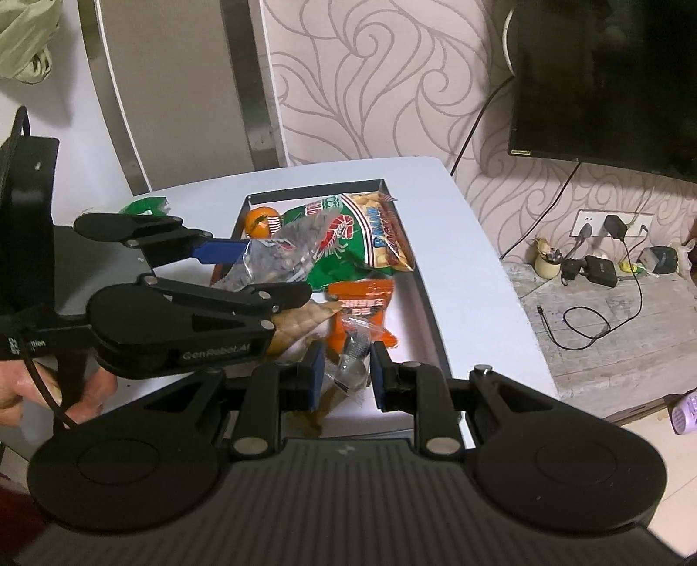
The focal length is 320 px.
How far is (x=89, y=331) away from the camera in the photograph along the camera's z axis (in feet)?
0.311

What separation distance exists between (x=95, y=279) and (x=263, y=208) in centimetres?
24.8

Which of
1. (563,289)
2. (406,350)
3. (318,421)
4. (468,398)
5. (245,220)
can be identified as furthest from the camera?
(563,289)

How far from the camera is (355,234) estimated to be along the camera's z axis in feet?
0.876

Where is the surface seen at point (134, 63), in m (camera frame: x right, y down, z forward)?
(-0.419, -0.418, 0.444)

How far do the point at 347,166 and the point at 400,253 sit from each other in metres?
0.301

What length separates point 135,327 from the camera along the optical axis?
4.22 inches

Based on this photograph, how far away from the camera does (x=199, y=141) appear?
576 mm

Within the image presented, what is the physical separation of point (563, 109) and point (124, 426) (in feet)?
2.307

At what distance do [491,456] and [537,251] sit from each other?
0.866 meters

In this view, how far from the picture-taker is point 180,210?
474 millimetres

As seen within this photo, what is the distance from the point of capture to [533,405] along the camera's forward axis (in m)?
0.067

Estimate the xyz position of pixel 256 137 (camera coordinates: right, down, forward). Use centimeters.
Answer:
(-16.7, -25.8, 56.6)

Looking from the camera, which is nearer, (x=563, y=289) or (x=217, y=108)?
(x=217, y=108)

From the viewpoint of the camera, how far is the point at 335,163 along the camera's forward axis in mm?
529

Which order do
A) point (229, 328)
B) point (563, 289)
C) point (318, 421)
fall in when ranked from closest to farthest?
point (229, 328), point (318, 421), point (563, 289)

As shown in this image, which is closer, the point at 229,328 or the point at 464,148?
the point at 229,328

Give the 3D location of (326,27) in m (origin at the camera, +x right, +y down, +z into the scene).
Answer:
(-0.034, -0.449, 0.469)

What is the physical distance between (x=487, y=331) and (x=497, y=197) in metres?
0.542

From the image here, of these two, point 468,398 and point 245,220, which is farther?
point 245,220

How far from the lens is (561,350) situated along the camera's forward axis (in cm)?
61.3

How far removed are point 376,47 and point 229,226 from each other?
0.418m

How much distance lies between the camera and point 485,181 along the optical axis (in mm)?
666
